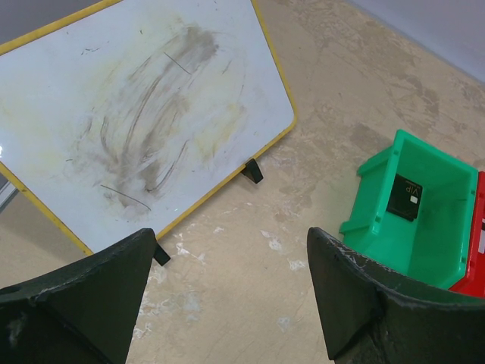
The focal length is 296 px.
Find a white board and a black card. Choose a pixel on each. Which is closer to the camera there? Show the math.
White board: at (151, 114), depth ≈ 28.9 cm
Black card: at (406, 199), depth ≈ 41.9 cm
Comparison: 28.9 < 41.9
Closer to the camera: white board
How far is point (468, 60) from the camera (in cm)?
53.0
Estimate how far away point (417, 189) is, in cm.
42.8
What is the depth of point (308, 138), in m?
0.423
